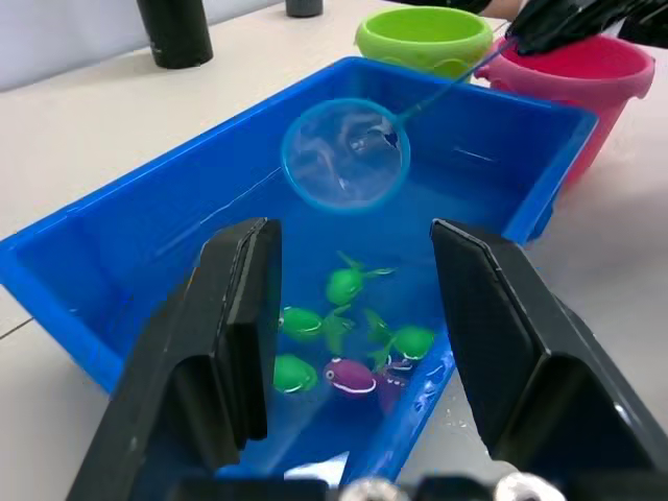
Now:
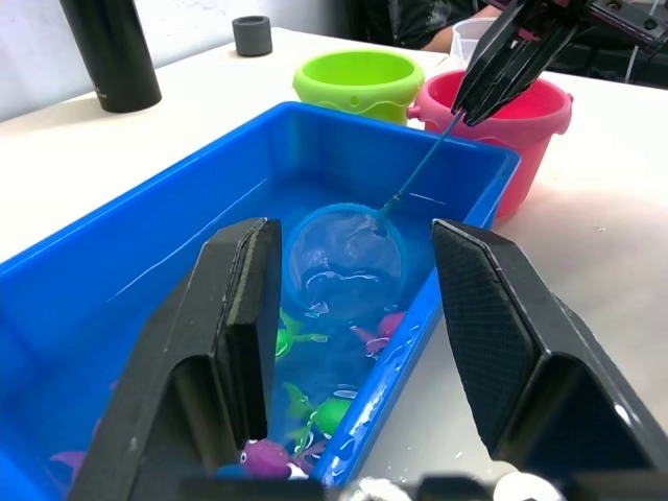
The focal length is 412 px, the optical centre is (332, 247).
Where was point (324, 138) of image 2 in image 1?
[386, 95]
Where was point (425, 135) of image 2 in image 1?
[494, 93]
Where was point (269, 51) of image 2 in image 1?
[320, 13]
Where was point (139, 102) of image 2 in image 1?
[192, 59]
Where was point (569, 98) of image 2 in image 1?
[651, 60]
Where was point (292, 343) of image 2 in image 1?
[358, 292]
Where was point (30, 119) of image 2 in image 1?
[88, 72]
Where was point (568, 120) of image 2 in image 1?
[649, 83]
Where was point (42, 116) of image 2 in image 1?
[99, 70]
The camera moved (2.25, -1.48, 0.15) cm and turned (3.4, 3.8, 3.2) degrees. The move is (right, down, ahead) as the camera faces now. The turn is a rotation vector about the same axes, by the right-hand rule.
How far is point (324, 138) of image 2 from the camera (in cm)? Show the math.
Match in image 1: (386, 95)
Lens distortion: small
Without the rotation = (386, 95) rotated by (-3.4, -3.8, -3.2) degrees = (350, 121)
Shift in x = 350 - 324 = 26 px
Pixels from centre = 350 - 332 = 18 px
Depth = (focal length * move right - pixels from centre * move ahead) / shift = (412 * 2.25 - 18 * 0.15) / 26 = (927 - 2.7) / 26 = 924.3 / 26 = 35.5 cm
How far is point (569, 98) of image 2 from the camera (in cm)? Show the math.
Match in image 1: (651, 60)
Lens distortion: too large to triangulate
Estimated depth ≈ 30.8 cm
